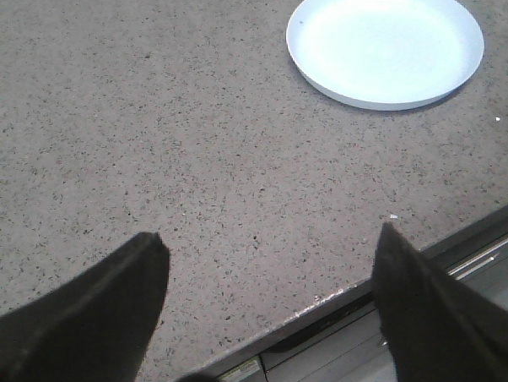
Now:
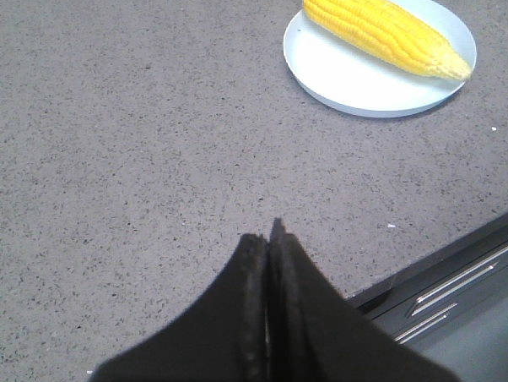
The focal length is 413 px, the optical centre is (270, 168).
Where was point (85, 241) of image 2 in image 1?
[85, 231]
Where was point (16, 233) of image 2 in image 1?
[16, 223]
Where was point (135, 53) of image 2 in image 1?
[134, 42]
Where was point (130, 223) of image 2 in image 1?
[130, 213]
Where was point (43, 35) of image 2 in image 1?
[41, 23]
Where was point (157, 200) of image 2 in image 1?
[157, 191]
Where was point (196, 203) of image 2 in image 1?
[196, 193]
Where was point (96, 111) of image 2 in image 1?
[96, 100]
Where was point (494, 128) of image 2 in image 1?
[498, 118]
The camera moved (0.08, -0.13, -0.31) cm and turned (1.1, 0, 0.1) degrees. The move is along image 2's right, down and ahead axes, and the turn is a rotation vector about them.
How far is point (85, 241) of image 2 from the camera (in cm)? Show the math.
In image 1: (85, 231)
Lens distortion: small
Corrected for the turn = (85, 231) rotated by (-1.1, 0, -0.1) degrees = (85, 239)
Disparity in y = 239 - 241 = -2 px, too small to triangulate
Depth by eye ≈ 31.5 cm
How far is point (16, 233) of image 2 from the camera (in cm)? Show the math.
In image 1: (16, 223)
Lens distortion: small
Corrected for the turn = (16, 223) rotated by (-1.1, 0, -0.1) degrees = (15, 232)
Disparity in x = 15 - 16 = -1 px, too small to triangulate
Depth by eye ≈ 32.2 cm
